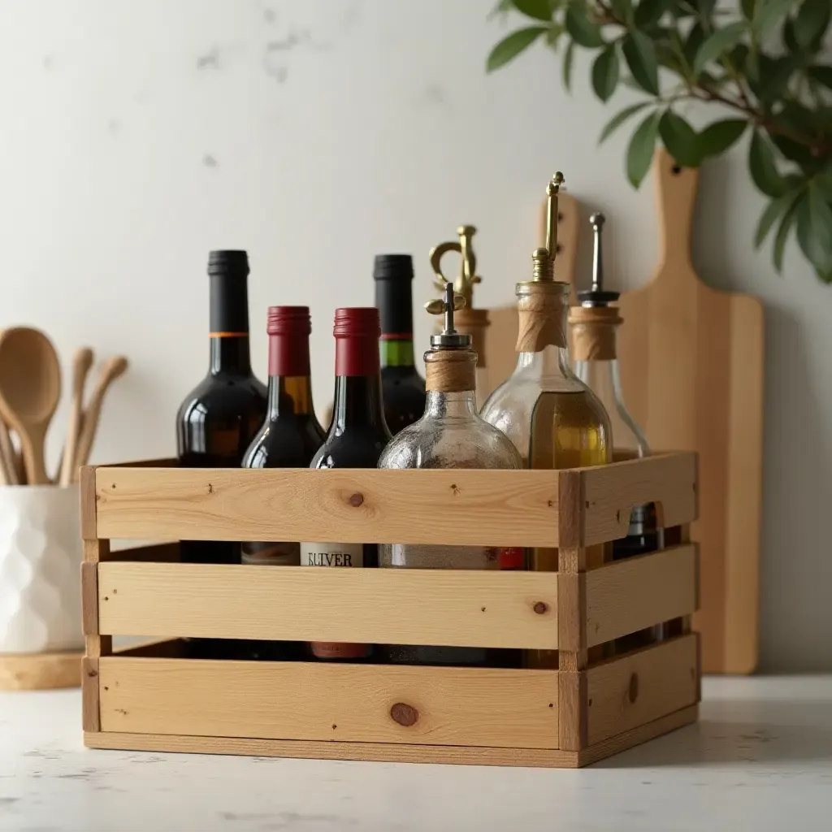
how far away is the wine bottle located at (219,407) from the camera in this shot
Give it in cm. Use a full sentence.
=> The wine bottle located at (219,407) is at a depth of 160.3 cm.
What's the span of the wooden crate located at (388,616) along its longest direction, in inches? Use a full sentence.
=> Judging from the image, the wooden crate located at (388,616) is about 15.9 in long.
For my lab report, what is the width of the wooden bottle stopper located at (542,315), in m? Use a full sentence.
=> Side to side, the width of the wooden bottle stopper located at (542,315) is about 0.033 m.
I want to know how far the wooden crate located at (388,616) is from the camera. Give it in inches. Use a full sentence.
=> From where the picture was taken, the wooden crate located at (388,616) is about 56.6 in away.
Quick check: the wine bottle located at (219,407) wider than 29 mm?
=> Yes
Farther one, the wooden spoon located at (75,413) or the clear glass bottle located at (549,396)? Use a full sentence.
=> Of the wooden spoon located at (75,413) and the clear glass bottle located at (549,396), the more remote from the camera is the wooden spoon.
